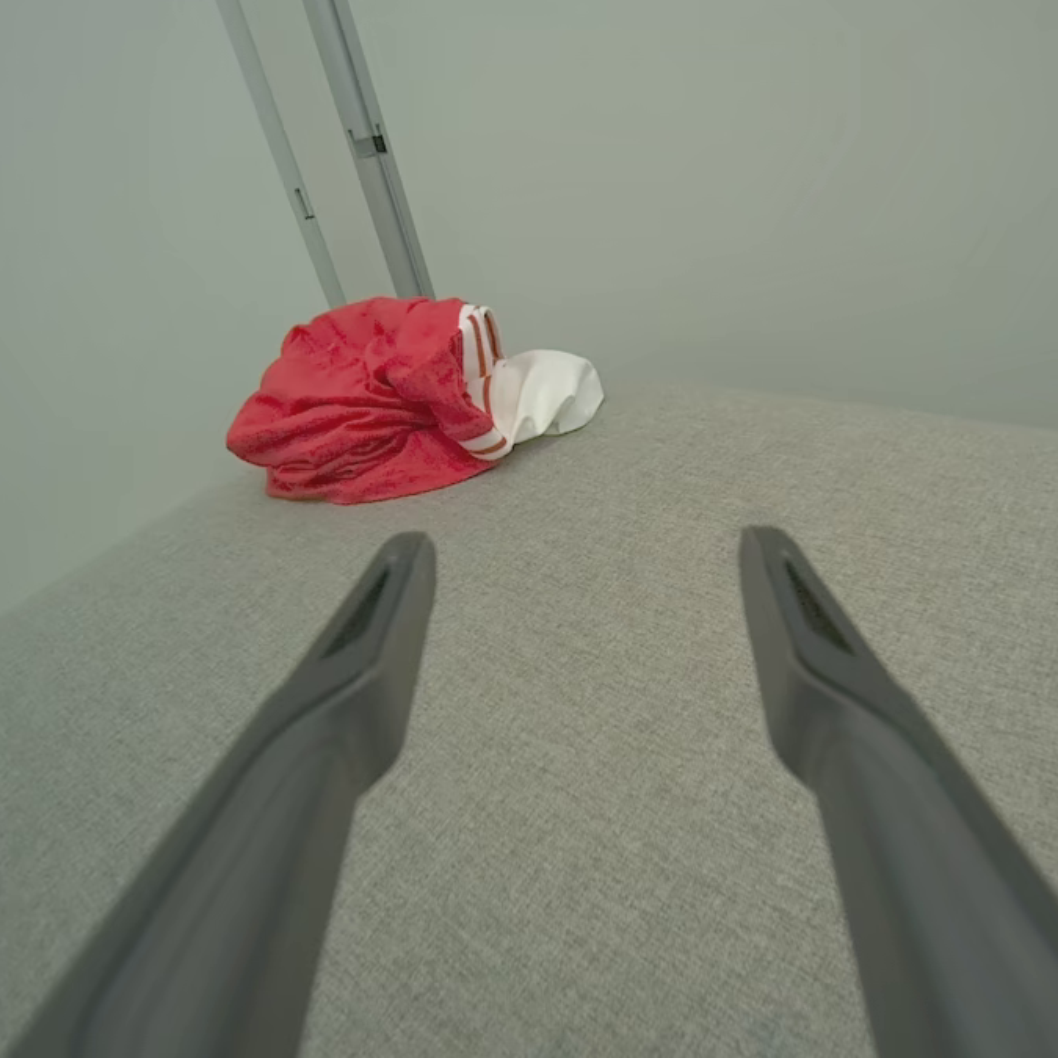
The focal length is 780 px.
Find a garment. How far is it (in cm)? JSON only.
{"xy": [395, 402], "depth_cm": 42.1}
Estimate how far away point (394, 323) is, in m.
0.461
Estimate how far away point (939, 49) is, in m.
0.543
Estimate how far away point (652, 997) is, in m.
0.179
